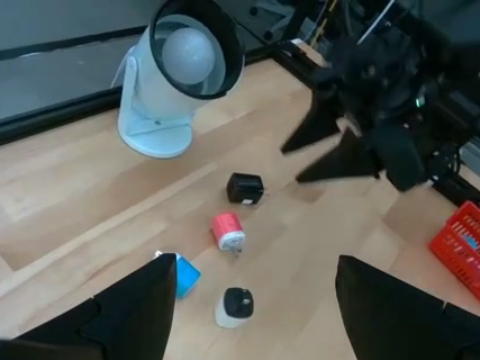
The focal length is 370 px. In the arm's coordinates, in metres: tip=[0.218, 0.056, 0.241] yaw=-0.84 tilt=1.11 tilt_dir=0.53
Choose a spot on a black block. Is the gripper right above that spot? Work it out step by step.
Black block: at (246, 187)
Where the gripper would land: below the image
Offset right in the image ≈ 0.112 m
Offset up in the image ≈ 0.275 m
Image right, in the arm's axes = (cos(yaw), sin(yaw)) = (cos(-0.84), sin(-0.84)) = (0.667, -0.745)
Image up, in the arm's axes = (-sin(yaw), cos(yaw)) = (0.745, 0.667)
Move = offset right · image right + offset up · image up = 0.112 · (0.667, -0.745) + 0.275 · (0.745, 0.667) = (0.280, 0.100) m
Goal = tip + move = (0.218, 0.056) + (0.280, 0.100) = (0.498, 0.156) m
Distance to move = √(0.280² + 0.100²) = 0.297 m
Lined up (within 0.02 m)? 0.297 ≥ 0.02, so no
